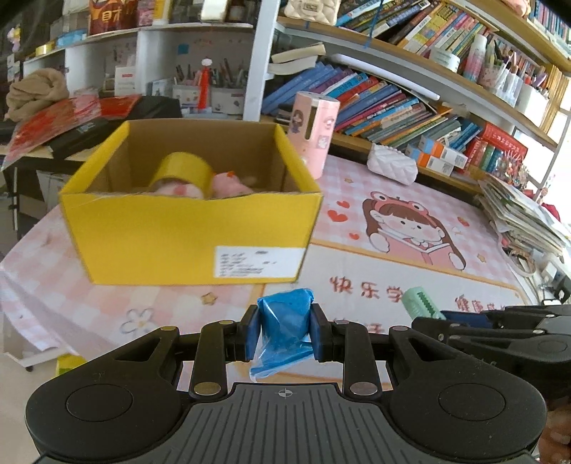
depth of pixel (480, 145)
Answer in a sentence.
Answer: The z-distance from the camera to pixel (480, 145) is 25.3 inches.
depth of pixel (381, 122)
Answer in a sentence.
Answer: The z-distance from the camera to pixel (381, 122) is 26.0 inches.
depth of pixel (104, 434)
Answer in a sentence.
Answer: The z-distance from the camera to pixel (104, 434) is 1.4 inches.
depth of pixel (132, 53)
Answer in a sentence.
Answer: The z-distance from the camera to pixel (132, 53) is 29.2 inches.
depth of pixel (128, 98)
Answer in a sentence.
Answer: The z-distance from the camera to pixel (128, 98) is 23.6 inches.
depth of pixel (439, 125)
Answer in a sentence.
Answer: The z-distance from the camera to pixel (439, 125) is 24.5 inches.
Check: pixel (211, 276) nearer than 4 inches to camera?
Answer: No.
